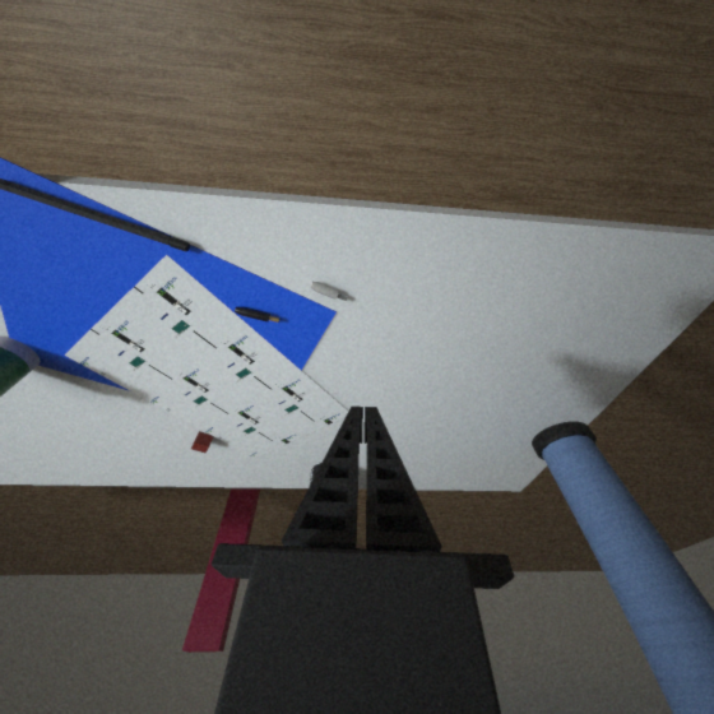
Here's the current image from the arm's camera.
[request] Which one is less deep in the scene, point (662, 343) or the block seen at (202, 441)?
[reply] point (662, 343)
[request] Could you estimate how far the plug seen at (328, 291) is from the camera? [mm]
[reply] 288 mm
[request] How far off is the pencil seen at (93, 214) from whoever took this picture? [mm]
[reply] 238 mm
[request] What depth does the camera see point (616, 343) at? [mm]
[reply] 355 mm
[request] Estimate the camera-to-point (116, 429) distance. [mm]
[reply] 446 mm
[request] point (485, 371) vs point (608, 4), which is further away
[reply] point (608, 4)
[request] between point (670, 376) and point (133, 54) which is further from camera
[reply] point (670, 376)
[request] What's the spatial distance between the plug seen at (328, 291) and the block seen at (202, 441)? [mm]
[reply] 329 mm
